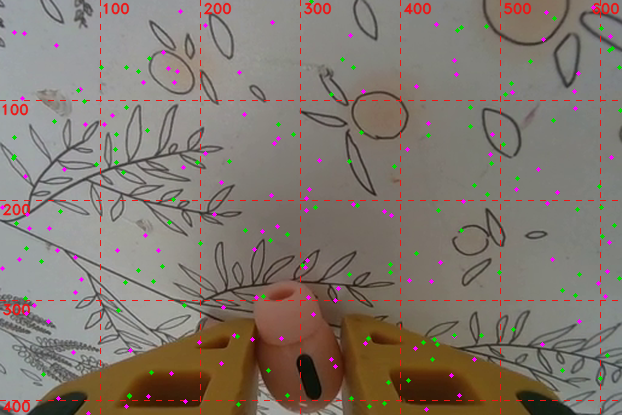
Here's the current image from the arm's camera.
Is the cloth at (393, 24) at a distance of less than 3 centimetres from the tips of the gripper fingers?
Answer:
Nope.
